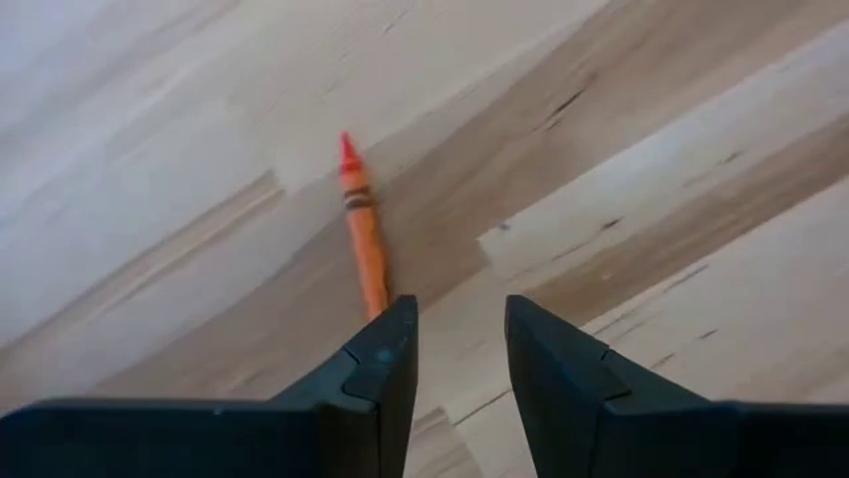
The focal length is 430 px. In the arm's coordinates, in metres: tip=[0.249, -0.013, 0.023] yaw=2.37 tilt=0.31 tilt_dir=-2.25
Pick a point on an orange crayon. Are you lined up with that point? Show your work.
Orange crayon: at (361, 210)
Spot straight below the gripper: (460, 295)
Error right in the picture ≈ -0.032 m
Error up in the picture ≈ 0.029 m
Picture right, in the arm's axes = (cos(yaw), sin(yaw)) = (cos(2.37), sin(2.37)) = (-0.717, 0.697)
Picture up, in the arm's axes = (-sin(yaw), cos(yaw)) = (-0.697, -0.717)
Move = error right × picture right + error up × picture up = -0.032 × (-0.717, 0.697) + 0.029 × (-0.697, -0.717) = (0.003, -0.043) m
New position = tip + move = (0.249, -0.013) + (0.003, -0.043) = (0.252, -0.056) m
Length of the move = √(0.003² + (-0.043)²) = 0.043 m
Lined up (within 0.02 m)? 0.043 ≥ 0.02, so no
